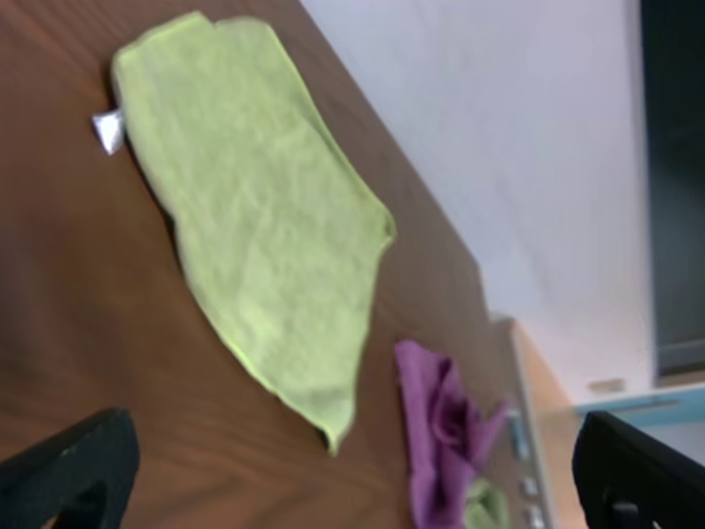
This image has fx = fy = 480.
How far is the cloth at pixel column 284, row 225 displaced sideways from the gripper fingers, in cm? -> left 5.6 cm
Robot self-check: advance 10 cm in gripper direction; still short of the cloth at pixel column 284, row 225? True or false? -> true
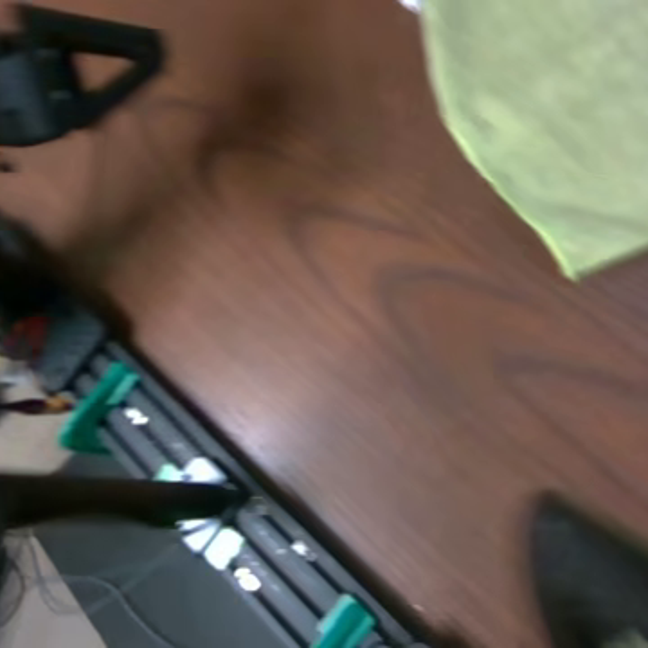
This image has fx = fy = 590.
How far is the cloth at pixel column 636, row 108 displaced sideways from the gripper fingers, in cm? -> right 25.2 cm
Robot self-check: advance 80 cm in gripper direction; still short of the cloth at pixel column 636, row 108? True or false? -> false
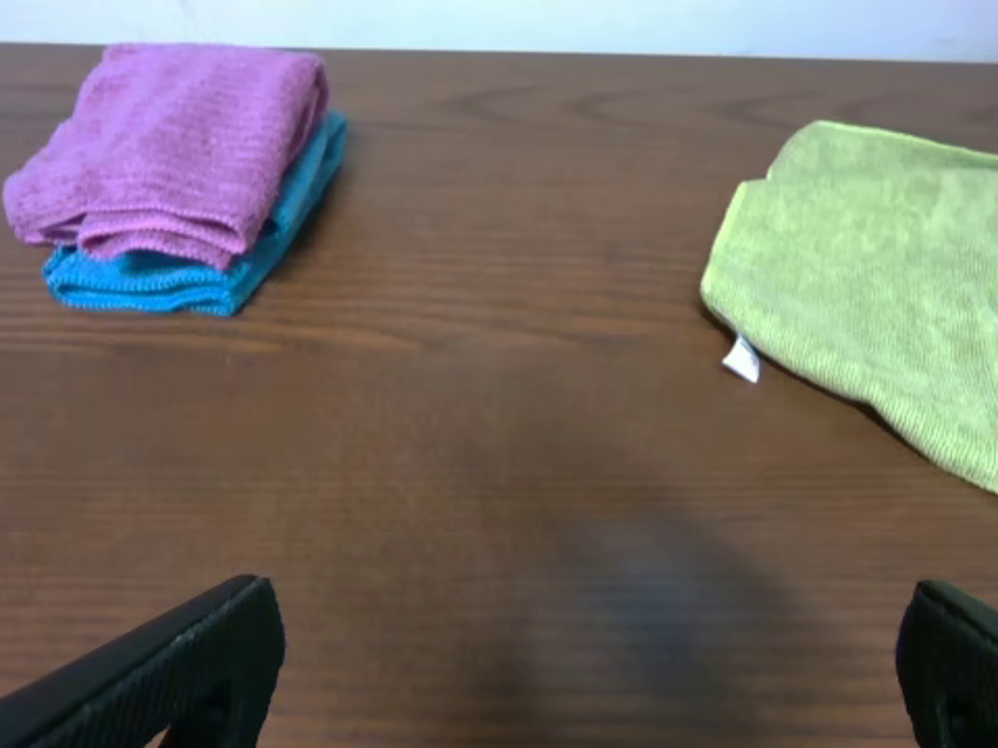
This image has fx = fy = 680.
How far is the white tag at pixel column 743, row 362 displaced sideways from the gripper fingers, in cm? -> right 7.4 cm
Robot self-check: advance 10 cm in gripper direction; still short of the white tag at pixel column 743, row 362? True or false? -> true
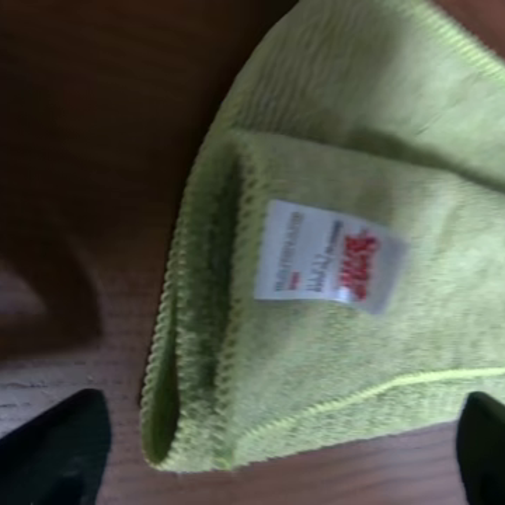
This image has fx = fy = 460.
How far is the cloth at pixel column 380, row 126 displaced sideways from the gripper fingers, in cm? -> right 3.1 cm
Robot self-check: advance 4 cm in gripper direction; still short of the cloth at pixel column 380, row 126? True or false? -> true
